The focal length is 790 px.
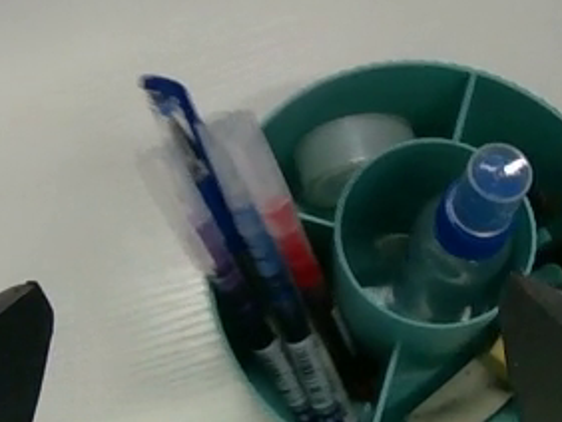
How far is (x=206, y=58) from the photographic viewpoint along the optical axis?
407 millimetres

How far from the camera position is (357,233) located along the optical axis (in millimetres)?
272

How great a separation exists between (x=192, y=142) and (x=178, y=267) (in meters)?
0.130

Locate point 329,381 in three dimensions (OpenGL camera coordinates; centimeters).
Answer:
(1.7, -5.9, -27.5)

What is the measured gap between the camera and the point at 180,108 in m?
0.244

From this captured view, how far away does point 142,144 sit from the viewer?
0.389 meters

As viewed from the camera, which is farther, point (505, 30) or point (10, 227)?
point (505, 30)

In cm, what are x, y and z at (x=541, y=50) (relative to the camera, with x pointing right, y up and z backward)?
(13.5, 8.4, -40.5)

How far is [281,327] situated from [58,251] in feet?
0.482

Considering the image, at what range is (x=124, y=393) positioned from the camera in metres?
0.346

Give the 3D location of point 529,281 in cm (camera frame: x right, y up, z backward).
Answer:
(4.4, -1.3, -13.9)

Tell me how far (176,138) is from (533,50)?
23.6 centimetres

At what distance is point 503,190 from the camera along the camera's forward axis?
8.23 inches

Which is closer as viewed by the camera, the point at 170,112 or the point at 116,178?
the point at 170,112

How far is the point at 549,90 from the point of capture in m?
0.396

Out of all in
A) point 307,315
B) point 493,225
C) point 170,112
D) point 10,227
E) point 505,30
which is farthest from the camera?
point 505,30

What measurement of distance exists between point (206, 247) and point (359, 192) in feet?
0.175

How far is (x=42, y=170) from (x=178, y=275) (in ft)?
0.286

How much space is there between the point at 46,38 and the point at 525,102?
251 mm

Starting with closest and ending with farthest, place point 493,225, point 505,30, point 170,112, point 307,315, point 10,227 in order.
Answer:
point 493,225
point 170,112
point 307,315
point 10,227
point 505,30

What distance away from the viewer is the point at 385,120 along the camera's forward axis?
0.311 m

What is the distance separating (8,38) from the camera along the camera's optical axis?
413 mm

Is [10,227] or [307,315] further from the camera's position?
[10,227]
